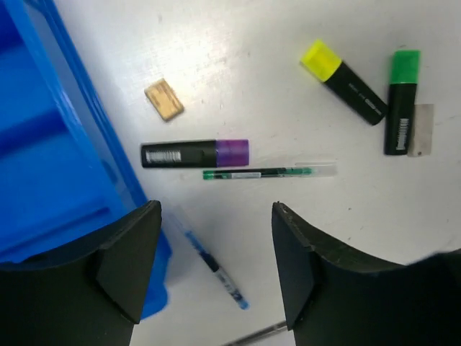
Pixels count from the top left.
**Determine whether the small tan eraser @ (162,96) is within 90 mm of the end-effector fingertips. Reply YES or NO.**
NO

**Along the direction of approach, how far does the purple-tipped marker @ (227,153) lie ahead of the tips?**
about 110 mm

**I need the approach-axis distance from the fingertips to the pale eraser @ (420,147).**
about 132 mm

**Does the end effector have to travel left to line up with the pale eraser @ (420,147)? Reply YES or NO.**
NO

